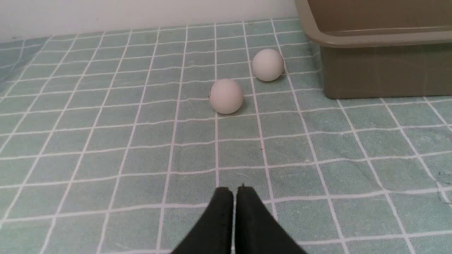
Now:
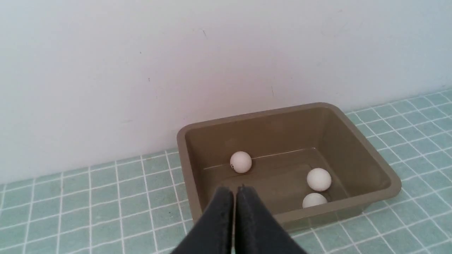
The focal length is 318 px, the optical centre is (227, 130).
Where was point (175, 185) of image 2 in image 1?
[280, 45]
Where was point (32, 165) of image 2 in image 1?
[131, 12]
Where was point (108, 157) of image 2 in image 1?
[208, 17]
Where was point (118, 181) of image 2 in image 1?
[216, 38]
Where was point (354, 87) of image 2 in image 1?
out of view
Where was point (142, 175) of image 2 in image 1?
[243, 35]
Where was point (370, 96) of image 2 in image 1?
out of view
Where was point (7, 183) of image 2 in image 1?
[106, 30]
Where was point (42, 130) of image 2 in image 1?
out of view
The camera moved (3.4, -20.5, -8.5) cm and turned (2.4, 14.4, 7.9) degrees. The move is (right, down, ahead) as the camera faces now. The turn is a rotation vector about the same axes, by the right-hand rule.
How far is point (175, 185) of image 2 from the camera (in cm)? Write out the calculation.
Match in image 1: (280, 45)
Lens distortion: small
Without the rotation = (280, 45) rotated by (-2.4, -14.4, -7.9) degrees = (189, 59)
Parallax in y = 59 - 185 = -126 px
Pixels from centre = 59 - 130 = -71 px
Depth = (focal length * move down - pixels from centre * move ahead) / parallax = (318 * (-20.5) - (-71) * (-8.5)) / (-126) = (-6519 - 603.5) / (-126) = -7122.5 / (-126) = 56.5 cm
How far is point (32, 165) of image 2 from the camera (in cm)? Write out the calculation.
Match in image 1: (131, 12)
Lens distortion: small
Without the rotation = (131, 12) rotated by (-2.4, -14.4, -7.9) degrees = (20, 35)
Parallax in y = 35 - 165 = -130 px
Pixels from centre = 35 - 130 = -95 px
Depth = (focal length * move down - pixels from centre * move ahead) / parallax = (318 * (-20.5) - (-95) * (-8.5)) / (-130) = (-6519 - 807.5) / (-130) = -7326.5 / (-130) = 56.4 cm
